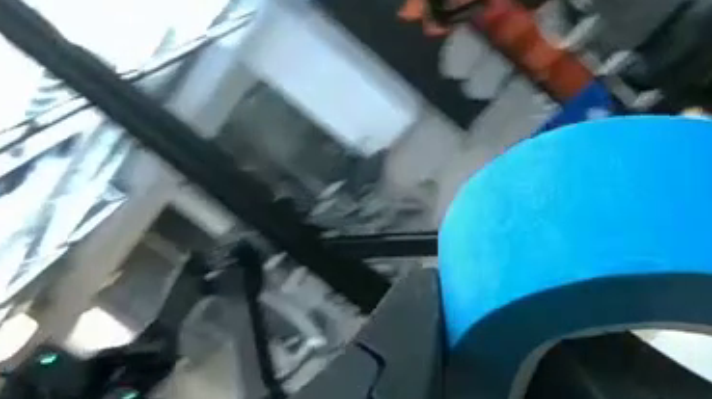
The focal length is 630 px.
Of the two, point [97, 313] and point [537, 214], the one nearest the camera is point [537, 214].
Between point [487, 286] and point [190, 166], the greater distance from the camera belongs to point [190, 166].
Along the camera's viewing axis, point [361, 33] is 4.490 m out.
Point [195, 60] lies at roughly 4.763 m from the camera.
